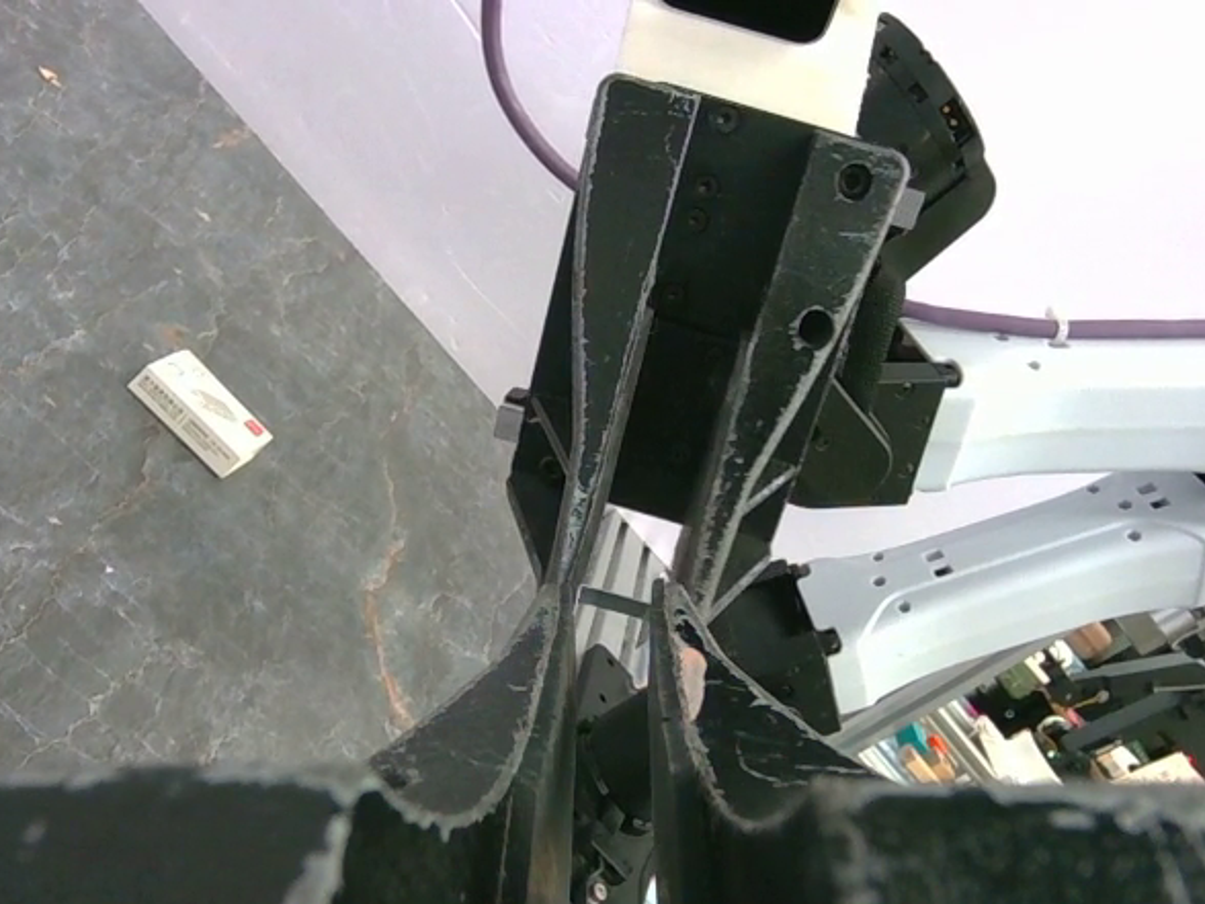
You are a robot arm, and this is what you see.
the small box at (179, 388) distance from viewpoint (metres): 0.378
required jaw opening for the small box at (179, 388) (metres): 0.029
physical length of the small box at (179, 388) (metres): 0.056
